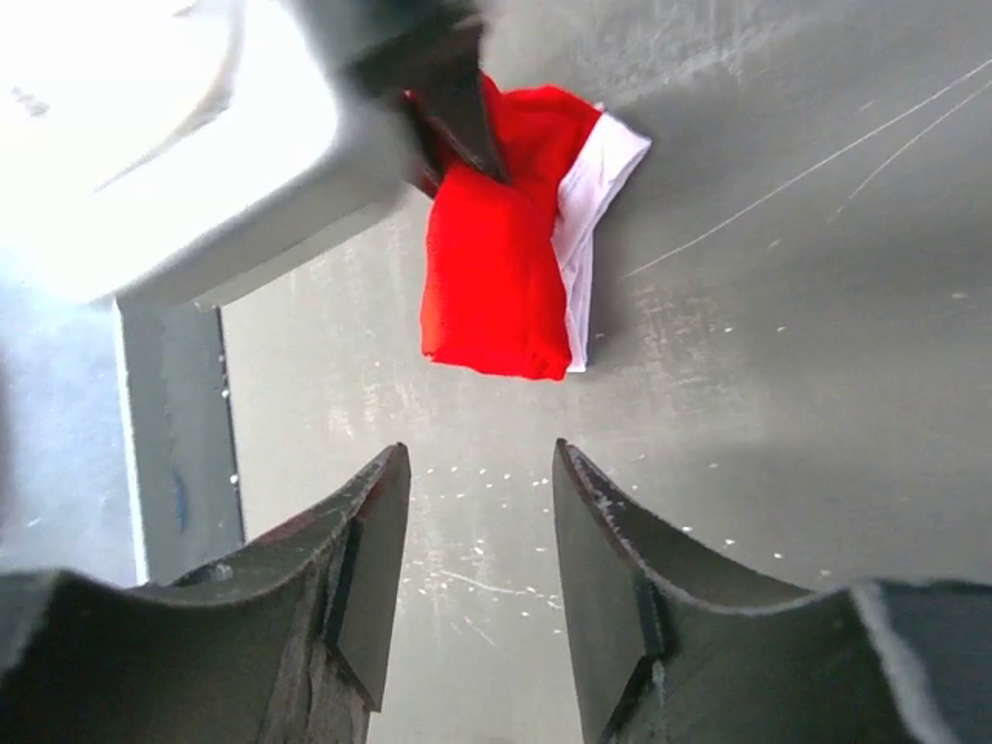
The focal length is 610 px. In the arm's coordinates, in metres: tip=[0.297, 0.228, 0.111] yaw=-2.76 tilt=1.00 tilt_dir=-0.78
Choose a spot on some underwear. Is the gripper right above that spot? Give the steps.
Underwear: pixel (496, 279)
Spot straight below the gripper: (617, 433)
Gap right in the picture ≈ -0.021 m
Gap up in the picture ≈ 0.052 m
Picture right, in the arm's axes = (cos(yaw), sin(yaw)) = (cos(-2.76), sin(-2.76)) = (-0.928, -0.372)
Picture up, in the arm's axes = (-sin(yaw), cos(yaw)) = (0.372, -0.928)
Move = gap right · picture right + gap up · picture up = -0.021 · (-0.928, -0.372) + 0.052 · (0.372, -0.928) = (0.039, -0.040) m
Target = tip + move = (0.297, 0.228) + (0.039, -0.040) = (0.336, 0.188) m
Distance to move = √(0.039² + (-0.040)²) = 0.056 m
Lined up (within 0.02 m)? 0.056 ≥ 0.02, so no
